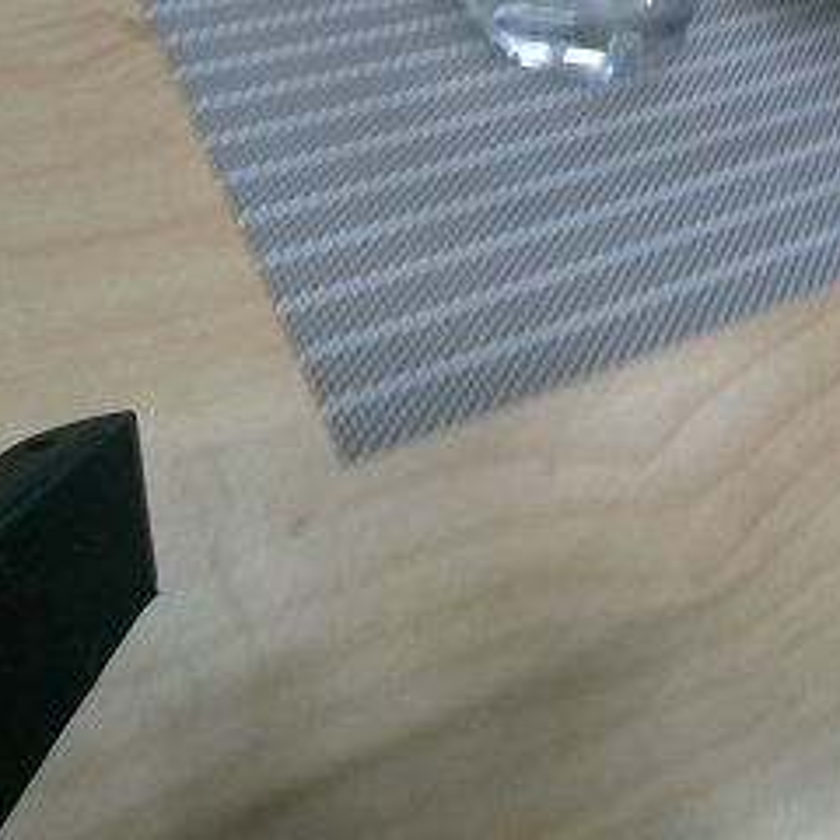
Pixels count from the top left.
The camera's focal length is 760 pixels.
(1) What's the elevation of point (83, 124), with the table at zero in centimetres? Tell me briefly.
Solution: It's 0.0 cm up.
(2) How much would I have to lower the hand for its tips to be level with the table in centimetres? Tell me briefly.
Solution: I'd estimate 2.8 cm.
